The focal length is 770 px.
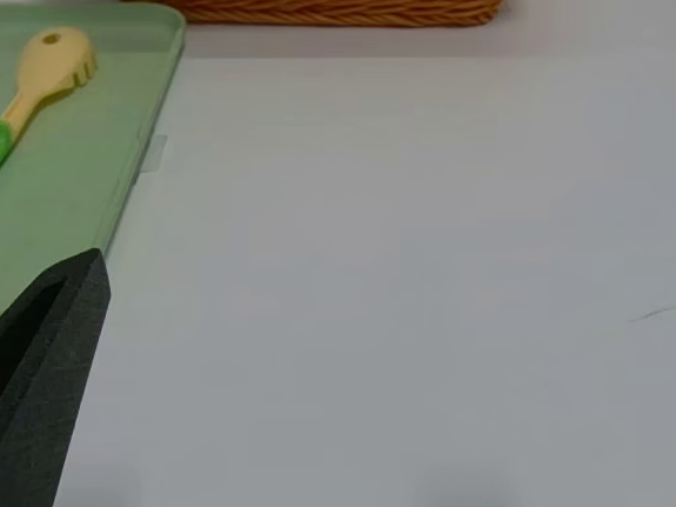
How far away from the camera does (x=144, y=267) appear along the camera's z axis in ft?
0.951

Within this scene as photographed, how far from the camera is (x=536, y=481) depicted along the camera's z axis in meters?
0.215

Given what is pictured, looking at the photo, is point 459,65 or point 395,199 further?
point 459,65

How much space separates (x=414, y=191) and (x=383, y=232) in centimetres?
3.2

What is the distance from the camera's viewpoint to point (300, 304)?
0.273 m

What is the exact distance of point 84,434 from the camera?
22.7 centimetres

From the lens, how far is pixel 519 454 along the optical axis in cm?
22.3

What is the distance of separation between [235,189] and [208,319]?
0.080 metres

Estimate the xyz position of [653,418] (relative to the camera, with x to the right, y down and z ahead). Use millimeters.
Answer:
(97, 51, 233)

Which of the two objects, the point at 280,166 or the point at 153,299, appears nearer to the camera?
the point at 153,299

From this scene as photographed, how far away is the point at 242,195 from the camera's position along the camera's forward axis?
1.070ft

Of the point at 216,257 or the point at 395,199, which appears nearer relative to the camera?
the point at 216,257

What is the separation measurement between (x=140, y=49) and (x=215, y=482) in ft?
0.954

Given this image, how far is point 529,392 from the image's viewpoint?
24.1cm

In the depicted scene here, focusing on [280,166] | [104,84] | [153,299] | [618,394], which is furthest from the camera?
[104,84]

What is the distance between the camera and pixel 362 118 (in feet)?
1.234

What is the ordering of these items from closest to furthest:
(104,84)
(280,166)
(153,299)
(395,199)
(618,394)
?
(618,394), (153,299), (395,199), (280,166), (104,84)

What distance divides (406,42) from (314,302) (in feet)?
0.730

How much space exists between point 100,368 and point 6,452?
0.173 meters

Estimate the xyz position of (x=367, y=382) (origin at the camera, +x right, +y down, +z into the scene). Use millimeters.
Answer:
(9, 42, 244)

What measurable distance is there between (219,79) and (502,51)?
0.158m

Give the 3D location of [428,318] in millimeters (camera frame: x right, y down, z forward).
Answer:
(32, 23, 268)

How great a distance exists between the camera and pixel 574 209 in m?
0.318
